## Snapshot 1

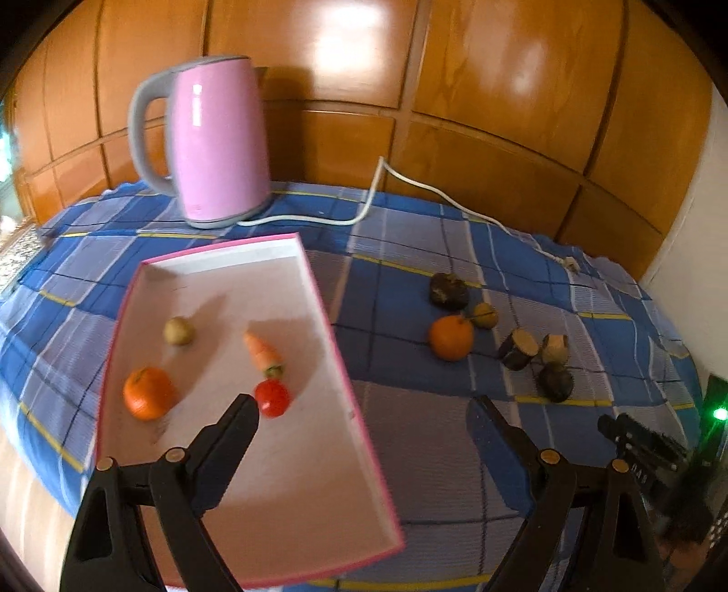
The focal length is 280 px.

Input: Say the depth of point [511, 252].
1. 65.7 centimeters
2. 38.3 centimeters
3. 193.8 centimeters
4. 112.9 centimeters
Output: 2. 38.3 centimeters
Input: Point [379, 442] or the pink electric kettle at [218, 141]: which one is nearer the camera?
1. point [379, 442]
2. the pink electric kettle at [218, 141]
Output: 1. point [379, 442]
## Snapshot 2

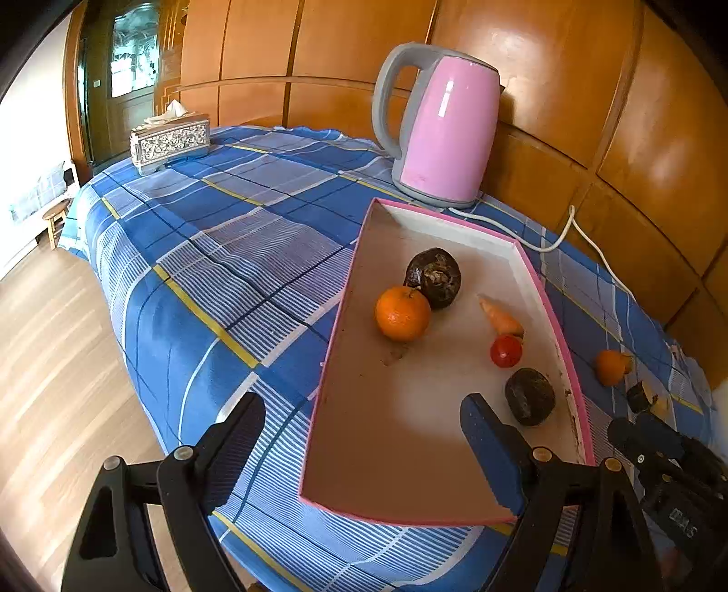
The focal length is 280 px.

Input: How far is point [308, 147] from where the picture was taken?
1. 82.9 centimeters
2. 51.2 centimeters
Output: 2. 51.2 centimeters
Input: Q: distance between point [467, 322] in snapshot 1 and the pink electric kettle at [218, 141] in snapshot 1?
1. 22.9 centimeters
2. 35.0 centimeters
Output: 2. 35.0 centimeters
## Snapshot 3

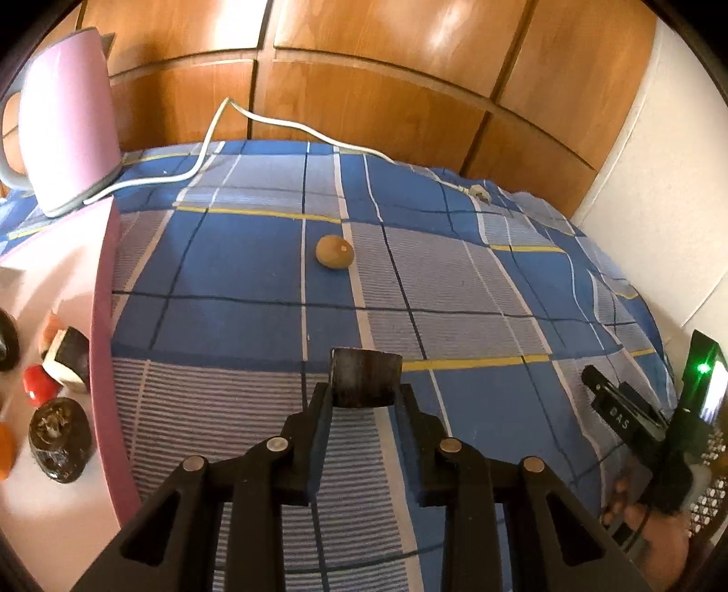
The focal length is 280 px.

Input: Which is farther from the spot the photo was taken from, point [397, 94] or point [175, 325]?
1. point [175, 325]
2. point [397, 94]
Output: 2. point [397, 94]
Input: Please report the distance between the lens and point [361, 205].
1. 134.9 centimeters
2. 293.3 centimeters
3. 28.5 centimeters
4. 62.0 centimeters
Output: 3. 28.5 centimeters
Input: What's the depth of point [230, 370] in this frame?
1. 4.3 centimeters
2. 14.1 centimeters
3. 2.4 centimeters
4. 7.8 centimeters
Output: 2. 14.1 centimeters
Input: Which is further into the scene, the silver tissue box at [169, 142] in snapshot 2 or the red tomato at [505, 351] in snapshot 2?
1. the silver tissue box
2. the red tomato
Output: 1. the silver tissue box
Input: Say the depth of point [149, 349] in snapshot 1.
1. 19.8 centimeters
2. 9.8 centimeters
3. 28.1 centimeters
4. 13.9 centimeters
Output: 1. 19.8 centimeters
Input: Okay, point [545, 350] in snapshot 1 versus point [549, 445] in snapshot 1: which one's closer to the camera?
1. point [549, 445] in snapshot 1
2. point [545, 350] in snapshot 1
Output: 1. point [549, 445] in snapshot 1
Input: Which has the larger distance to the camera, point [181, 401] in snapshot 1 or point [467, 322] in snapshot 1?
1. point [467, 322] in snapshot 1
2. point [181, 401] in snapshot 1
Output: 1. point [467, 322] in snapshot 1
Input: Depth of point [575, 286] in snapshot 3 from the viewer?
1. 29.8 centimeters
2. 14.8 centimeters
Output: 1. 29.8 centimeters
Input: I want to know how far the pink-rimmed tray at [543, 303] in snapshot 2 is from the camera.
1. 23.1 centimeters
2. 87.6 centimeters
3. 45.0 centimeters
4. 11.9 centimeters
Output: 1. 23.1 centimeters
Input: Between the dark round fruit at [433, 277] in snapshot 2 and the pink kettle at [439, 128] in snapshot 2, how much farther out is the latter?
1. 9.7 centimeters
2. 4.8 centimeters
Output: 1. 9.7 centimeters
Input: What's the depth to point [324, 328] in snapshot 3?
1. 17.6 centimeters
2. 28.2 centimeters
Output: 1. 17.6 centimeters
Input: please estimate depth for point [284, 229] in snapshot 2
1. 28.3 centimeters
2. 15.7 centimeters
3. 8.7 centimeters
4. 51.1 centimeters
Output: 1. 28.3 centimeters
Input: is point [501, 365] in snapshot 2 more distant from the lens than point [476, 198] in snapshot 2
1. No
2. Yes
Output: 1. No
